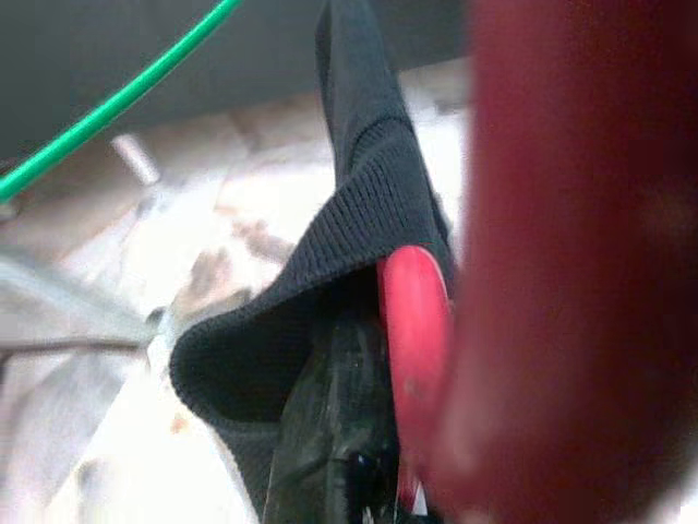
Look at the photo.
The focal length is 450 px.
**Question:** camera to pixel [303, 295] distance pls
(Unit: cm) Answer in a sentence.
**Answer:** Pixel [303, 295] sits 7.3 cm from the camera.

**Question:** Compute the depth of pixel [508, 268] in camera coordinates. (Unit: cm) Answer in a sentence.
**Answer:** In camera coordinates, pixel [508, 268] has a depth of 7.0 cm.

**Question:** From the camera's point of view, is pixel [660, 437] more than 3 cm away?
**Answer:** Yep.

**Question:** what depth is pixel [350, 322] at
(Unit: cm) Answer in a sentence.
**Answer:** Relative to the camera, pixel [350, 322] sits at a depth of 7.3 cm.

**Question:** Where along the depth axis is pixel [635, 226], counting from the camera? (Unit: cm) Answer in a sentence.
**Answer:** The range from the camera to pixel [635, 226] is 6.1 cm.

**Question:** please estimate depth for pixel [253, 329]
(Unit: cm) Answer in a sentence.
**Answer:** The range from the camera to pixel [253, 329] is 7.5 cm.

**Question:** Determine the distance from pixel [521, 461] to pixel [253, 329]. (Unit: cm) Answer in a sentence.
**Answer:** The Euclidean distance from pixel [521, 461] to pixel [253, 329] measures 4.7 cm.

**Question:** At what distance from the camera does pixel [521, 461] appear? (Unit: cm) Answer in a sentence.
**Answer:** From the lens, pixel [521, 461] is about 6.8 cm away.

